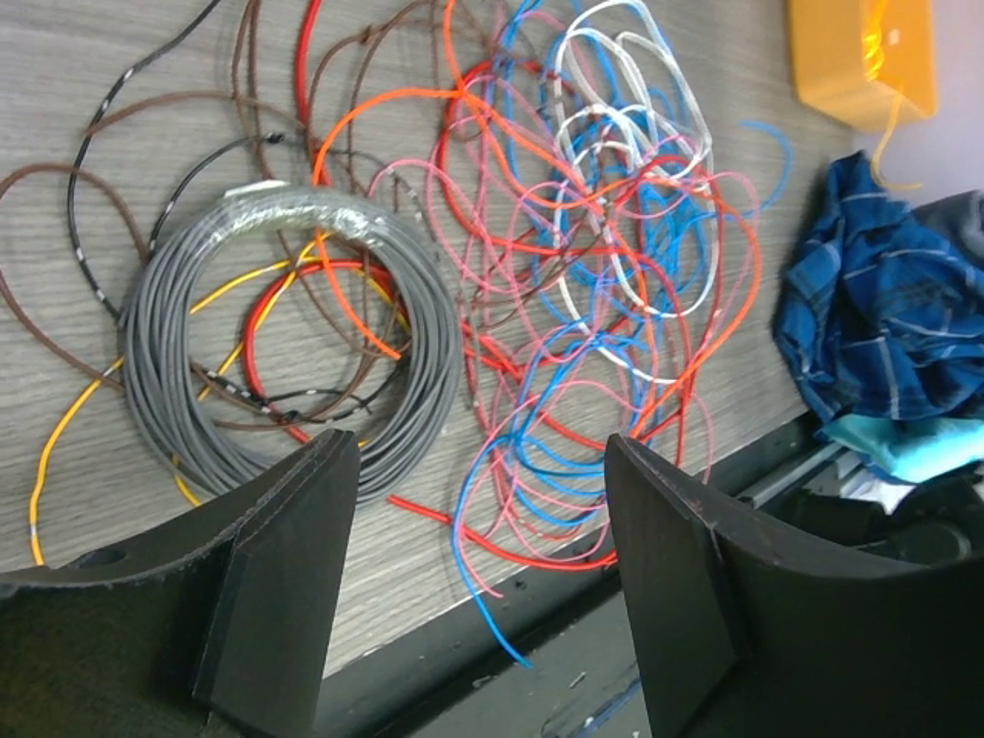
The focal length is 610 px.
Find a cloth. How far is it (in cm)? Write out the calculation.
Pixel: (880, 322)
Endpoints: (879, 188), (879, 417)
Apparent size = 417 - 188 = 229 px
Physical size: about 20.6 cm
Depth = focal length * physical size / apparent size = 610 * 20.6 / 229 = 54.9 cm
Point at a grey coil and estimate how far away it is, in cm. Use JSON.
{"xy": [176, 426], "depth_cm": 18.1}
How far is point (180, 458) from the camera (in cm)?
18.5
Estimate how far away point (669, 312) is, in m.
0.39
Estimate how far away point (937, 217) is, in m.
0.55
